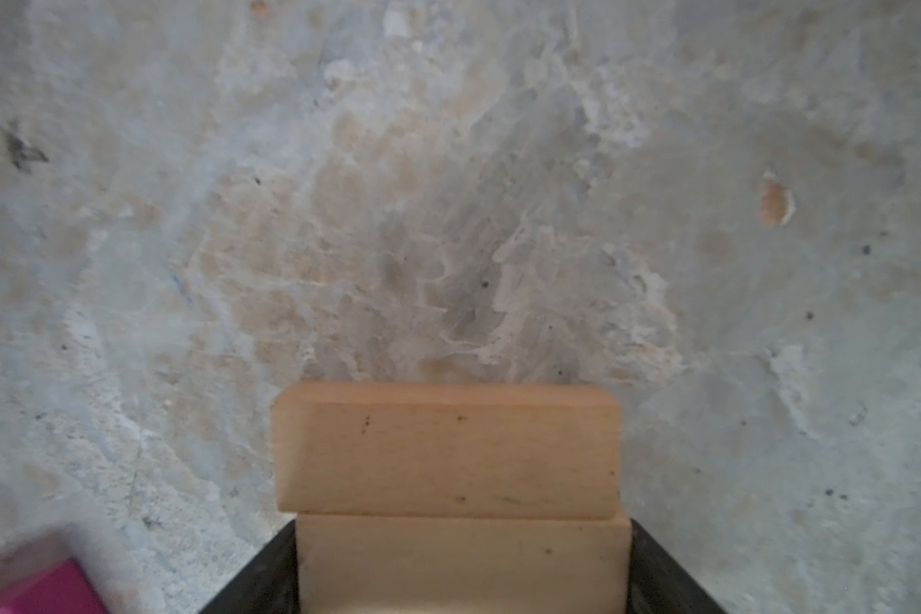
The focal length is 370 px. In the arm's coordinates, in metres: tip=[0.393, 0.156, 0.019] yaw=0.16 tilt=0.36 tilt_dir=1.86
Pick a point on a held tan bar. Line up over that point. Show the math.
Held tan bar: at (464, 568)
Where the gripper would land: (454, 540)
Offset right in the image ≈ 0.003 m
Offset up in the image ≈ 0.002 m
Image right, in the arm's axes = (cos(yaw), sin(yaw)) = (cos(0.16), sin(0.16)) = (0.987, 0.159)
Image up, in the arm's axes = (-sin(yaw), cos(yaw)) = (-0.159, 0.987)
Move = offset right × image right + offset up × image up = 0.003 × (0.987, 0.159) + 0.002 × (-0.159, 0.987) = (0.003, 0.002) m
New position = tip + move = (0.393, 0.156) + (0.003, 0.002) = (0.396, 0.158) m
Length of the move = √(0.003² + 0.002²) = 0.004 m
Lined up before moving (within 0.02 m)? 0.004 < 0.02, so yes
